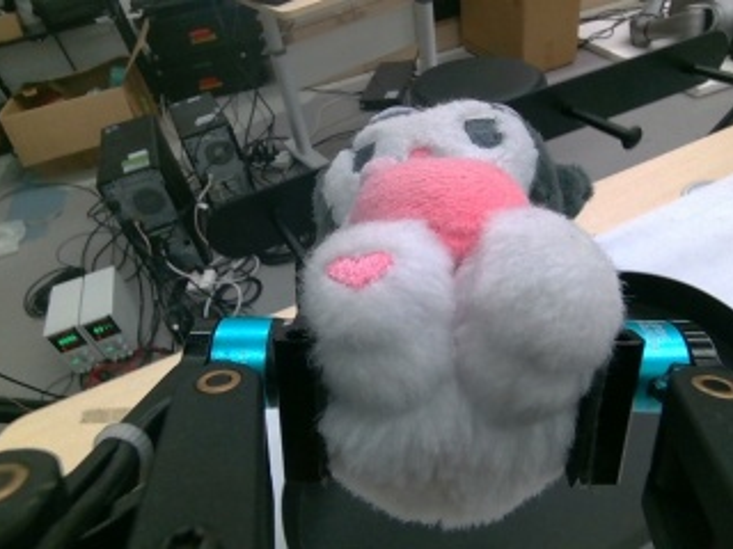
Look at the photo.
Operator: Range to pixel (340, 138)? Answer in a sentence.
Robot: Seen from the camera, pixel (340, 138) lies at a depth of 207 cm.
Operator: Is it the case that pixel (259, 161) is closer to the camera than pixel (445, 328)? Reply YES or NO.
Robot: NO
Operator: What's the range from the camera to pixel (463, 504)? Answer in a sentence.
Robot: From the lens, pixel (463, 504) is about 7 cm away.
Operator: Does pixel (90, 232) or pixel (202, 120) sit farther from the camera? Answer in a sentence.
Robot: Comparing pixel (202, 120) and pixel (90, 232), the more distant object is pixel (90, 232).
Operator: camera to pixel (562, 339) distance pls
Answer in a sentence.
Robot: In camera coordinates, pixel (562, 339) has a depth of 6 cm.
